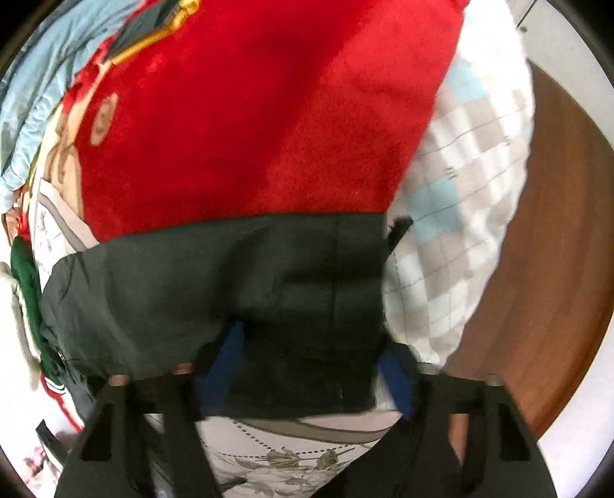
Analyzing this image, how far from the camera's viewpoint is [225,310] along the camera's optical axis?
0.303 feet

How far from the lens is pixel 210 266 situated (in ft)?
0.276

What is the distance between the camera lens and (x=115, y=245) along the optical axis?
0.264 ft

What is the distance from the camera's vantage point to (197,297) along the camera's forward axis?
8.9 cm

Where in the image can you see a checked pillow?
[460, 191]

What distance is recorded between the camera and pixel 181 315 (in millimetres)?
91

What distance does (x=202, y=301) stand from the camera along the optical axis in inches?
3.54

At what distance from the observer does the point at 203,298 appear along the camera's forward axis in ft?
0.294

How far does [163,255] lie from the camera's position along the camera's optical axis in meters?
0.082

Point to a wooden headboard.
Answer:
(556, 249)

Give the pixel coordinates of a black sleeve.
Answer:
(230, 276)

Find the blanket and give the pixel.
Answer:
(250, 114)

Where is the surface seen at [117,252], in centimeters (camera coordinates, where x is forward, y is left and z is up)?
(8.1, 8.2, 0.4)
